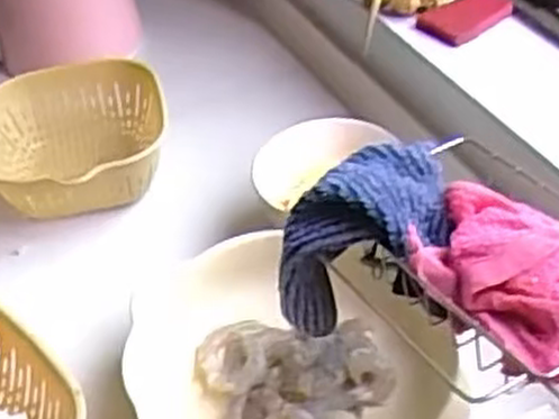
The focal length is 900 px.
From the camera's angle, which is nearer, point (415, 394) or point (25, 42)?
point (415, 394)

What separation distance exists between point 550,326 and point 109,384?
12.30 inches

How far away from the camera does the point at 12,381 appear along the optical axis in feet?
2.116

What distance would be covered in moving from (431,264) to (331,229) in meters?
0.061

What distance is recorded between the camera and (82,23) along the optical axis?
3.525ft

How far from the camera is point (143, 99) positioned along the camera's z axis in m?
0.880

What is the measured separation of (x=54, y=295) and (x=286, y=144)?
246 mm

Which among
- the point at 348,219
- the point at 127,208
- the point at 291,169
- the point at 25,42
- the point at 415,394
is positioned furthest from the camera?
the point at 25,42

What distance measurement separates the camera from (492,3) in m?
0.836

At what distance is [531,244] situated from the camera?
0.495 meters

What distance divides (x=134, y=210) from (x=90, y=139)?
0.404 feet

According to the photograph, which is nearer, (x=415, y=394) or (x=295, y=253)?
(x=295, y=253)

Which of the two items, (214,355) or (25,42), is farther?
(25,42)

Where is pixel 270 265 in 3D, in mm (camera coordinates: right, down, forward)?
(-7, 43, 689)

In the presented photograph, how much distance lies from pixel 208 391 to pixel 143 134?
33.5 cm

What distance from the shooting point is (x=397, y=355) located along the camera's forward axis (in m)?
0.652

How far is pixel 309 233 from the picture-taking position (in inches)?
20.68

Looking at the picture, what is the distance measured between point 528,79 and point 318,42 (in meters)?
0.237

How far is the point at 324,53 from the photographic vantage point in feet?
3.096

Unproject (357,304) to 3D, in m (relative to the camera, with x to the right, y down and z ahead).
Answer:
(0.059, 0.073, 0.687)

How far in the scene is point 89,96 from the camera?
0.884m

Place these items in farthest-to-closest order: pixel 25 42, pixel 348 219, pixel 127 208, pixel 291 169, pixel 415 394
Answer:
pixel 25 42, pixel 127 208, pixel 291 169, pixel 415 394, pixel 348 219

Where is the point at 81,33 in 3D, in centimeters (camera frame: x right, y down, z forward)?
(-23.9, -21.3, 108.7)
